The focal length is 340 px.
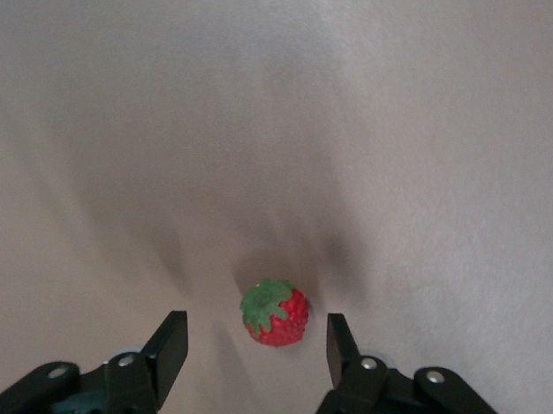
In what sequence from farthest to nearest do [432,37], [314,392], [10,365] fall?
1. [10,365]
2. [314,392]
3. [432,37]

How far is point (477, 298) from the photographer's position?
0.159m

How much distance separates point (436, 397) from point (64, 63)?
22.6 cm

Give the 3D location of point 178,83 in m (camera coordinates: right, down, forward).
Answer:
(-0.050, -0.063, 0.175)

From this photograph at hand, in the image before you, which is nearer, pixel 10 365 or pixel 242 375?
pixel 242 375

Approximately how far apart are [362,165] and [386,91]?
0.035 meters

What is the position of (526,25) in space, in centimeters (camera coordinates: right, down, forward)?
(10.6, -7.7, 14.4)

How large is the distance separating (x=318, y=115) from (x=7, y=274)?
20.8 cm

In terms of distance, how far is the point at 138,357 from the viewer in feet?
0.374

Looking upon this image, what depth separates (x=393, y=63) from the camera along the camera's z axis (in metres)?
0.156

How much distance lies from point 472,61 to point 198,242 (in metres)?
0.156

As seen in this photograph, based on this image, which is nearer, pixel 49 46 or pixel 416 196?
pixel 416 196

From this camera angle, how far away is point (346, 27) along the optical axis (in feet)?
0.517

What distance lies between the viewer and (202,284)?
184 millimetres

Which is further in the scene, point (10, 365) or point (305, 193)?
point (10, 365)

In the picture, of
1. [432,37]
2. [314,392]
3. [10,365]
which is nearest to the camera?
[432,37]

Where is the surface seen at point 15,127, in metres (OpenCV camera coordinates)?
(-0.150, -0.046, 0.196)

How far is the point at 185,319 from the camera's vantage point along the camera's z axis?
0.152 metres

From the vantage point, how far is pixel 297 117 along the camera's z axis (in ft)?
0.545

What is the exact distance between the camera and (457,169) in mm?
155

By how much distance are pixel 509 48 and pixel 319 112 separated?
85 millimetres

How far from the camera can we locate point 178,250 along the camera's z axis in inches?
7.28

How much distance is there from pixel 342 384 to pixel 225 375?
11.0 centimetres
